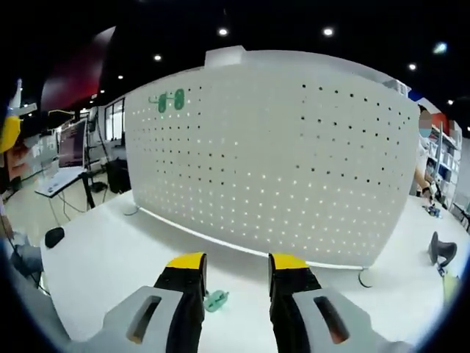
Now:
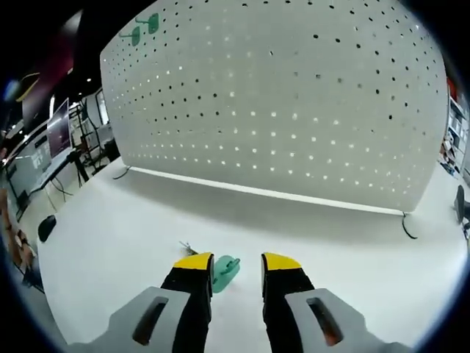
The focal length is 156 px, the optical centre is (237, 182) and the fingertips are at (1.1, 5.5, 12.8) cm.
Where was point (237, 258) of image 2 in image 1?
[227, 292]
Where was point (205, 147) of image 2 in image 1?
[210, 205]
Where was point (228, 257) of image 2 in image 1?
[221, 291]
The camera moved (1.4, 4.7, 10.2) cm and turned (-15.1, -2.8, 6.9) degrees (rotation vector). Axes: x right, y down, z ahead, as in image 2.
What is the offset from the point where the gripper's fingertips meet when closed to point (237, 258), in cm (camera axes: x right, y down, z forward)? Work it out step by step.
In image 1: (227, 292)
Lens distortion: too large to triangulate
Estimated depth: about 15.7 cm
Right of the camera: about 0.0 cm
Down from the camera: about 8.4 cm
Offset = (right, down, depth) - fingertips = (0.0, 8.4, 15.7) - (1.1, 5.5, 12.8) = (-1.1, 2.9, 2.9) cm
Would closing now pinch that exact spot? no
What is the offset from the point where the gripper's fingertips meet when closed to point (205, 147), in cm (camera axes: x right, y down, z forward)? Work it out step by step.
In image 1: (210, 205)
Lens distortion: too large to triangulate
Estimated depth: about 23.6 cm
Right of the camera = (x - centre x) * depth / focal length = (205 - 237) * 23.6 / 156 = -4.8 cm
Down from the camera = (y - centre y) * depth / focal length = (147 - 182) * 23.6 / 156 = -5.3 cm
Offset = (right, down, depth) - fingertips = (-4.8, -5.3, 23.6) - (1.1, 5.5, 12.8) = (-5.9, -10.8, 10.8) cm
Would closing now pinch that exact spot? no
